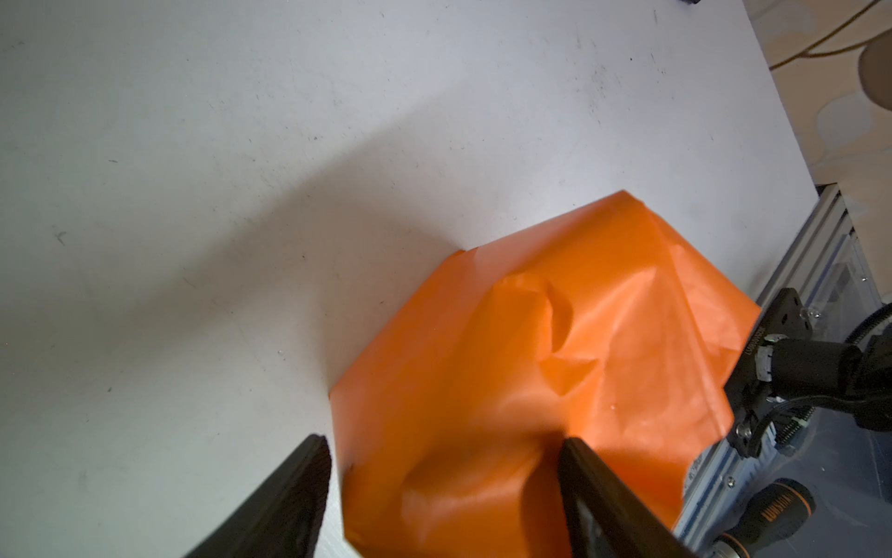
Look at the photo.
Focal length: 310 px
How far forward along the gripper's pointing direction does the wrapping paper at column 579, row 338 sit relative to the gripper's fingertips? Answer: 1.4 centimeters
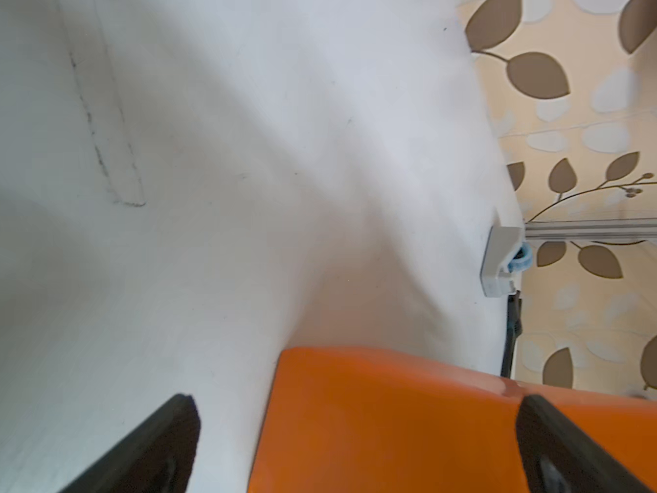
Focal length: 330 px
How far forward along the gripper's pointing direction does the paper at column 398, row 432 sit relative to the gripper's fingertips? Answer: 2.4 centimeters
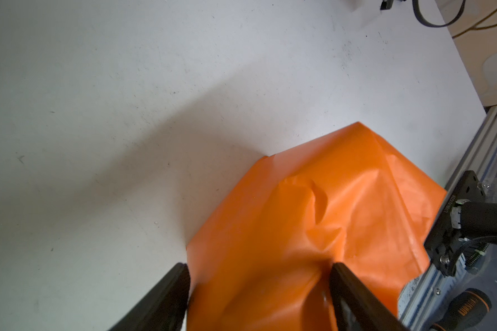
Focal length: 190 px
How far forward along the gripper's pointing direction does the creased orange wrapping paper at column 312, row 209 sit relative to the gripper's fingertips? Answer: 0.7 centimeters
